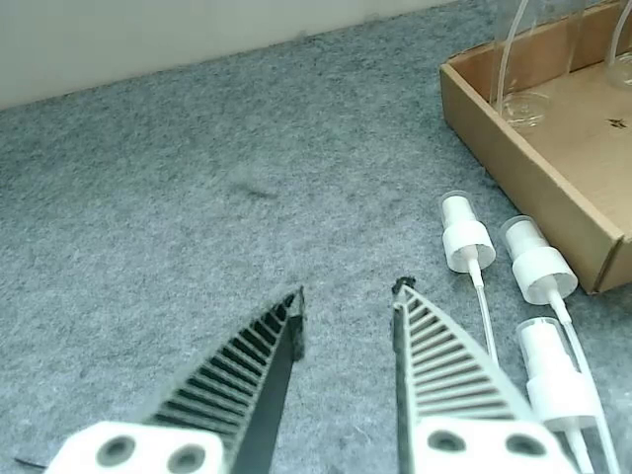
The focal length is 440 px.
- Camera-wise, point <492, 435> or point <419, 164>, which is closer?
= point <492, 435>
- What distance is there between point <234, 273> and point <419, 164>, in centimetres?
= 13.3
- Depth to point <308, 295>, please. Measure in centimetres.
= 24.0
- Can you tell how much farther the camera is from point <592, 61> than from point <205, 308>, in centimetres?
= 4.3
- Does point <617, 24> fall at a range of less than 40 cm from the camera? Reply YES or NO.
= YES
